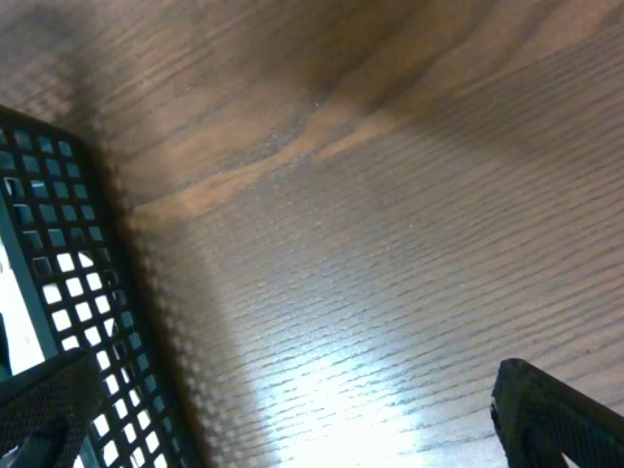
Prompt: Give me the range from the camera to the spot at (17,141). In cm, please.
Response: Looks like 18.7cm.

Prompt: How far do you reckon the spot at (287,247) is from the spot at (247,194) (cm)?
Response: Estimated: 3.6cm.

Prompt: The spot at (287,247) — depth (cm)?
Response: Close to 22.7cm.

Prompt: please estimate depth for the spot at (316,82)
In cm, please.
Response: 21.7cm or so.

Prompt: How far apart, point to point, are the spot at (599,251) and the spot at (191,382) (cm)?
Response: About 22.3cm apart.

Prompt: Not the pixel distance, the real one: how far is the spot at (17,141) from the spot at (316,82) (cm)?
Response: Roughly 14.6cm.

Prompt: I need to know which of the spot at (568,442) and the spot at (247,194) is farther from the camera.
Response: The spot at (247,194) is deeper.

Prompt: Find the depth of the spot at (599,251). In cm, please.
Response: It's 20.1cm away.

